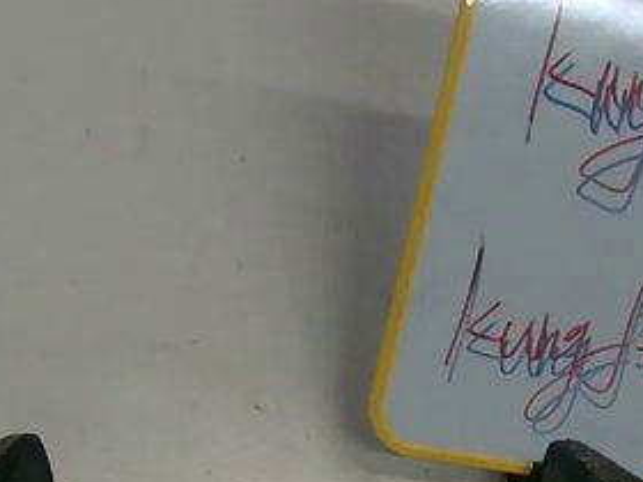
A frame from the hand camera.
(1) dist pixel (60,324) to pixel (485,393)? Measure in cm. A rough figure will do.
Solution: ~21 centimetres
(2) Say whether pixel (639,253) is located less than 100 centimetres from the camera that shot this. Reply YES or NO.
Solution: YES.
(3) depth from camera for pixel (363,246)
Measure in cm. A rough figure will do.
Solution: About 52 centimetres.
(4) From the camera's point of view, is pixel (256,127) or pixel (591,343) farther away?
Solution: Pixel (256,127) sits farther back.
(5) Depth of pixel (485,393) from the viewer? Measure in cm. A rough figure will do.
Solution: Looks like 44 centimetres.
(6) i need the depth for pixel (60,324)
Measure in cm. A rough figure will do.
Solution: The camera is 45 centimetres from pixel (60,324).
